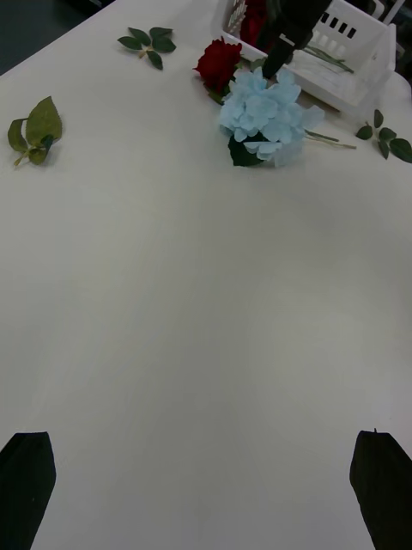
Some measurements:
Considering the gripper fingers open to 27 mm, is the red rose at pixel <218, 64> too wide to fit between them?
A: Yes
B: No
A
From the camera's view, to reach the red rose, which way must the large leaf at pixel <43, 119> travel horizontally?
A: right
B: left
A
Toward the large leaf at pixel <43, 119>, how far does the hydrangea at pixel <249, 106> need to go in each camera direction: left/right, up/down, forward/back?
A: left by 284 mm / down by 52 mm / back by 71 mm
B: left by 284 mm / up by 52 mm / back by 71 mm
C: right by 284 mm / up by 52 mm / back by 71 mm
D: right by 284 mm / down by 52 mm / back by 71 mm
A
